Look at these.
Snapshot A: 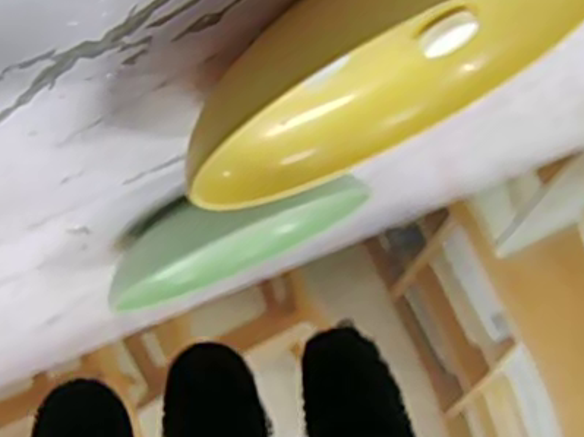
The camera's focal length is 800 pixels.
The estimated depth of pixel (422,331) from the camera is 67.3 cm.
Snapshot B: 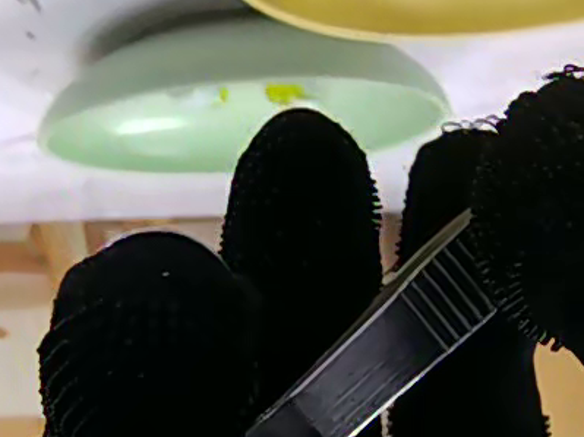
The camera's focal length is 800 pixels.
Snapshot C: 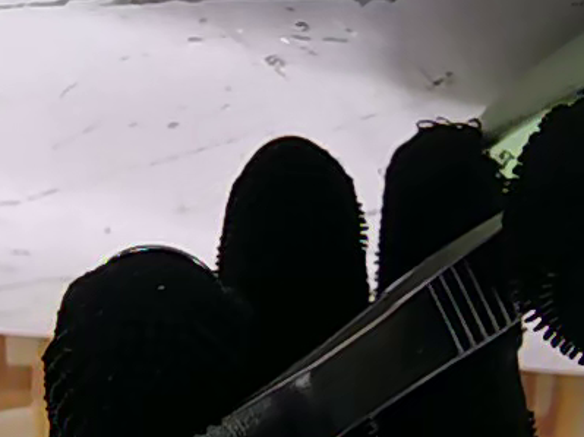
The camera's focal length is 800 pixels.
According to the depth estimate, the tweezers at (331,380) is 9.2 cm from the camera.
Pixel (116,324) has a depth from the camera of 8.6 cm.
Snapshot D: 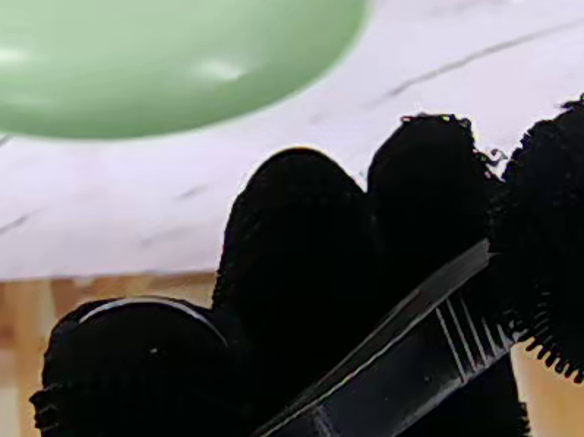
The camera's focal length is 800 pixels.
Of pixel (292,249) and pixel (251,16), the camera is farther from pixel (251,16).
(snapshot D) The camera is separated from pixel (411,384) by 9.7 cm.
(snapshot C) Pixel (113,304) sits 8.7 cm from the camera.
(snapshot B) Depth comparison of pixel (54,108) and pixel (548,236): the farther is pixel (54,108).
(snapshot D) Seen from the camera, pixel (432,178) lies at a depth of 10.8 cm.
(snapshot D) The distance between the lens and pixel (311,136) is 27.1 cm.
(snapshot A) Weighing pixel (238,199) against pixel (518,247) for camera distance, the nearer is pixel (238,199).
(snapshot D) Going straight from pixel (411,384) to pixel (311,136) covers 18.1 cm.
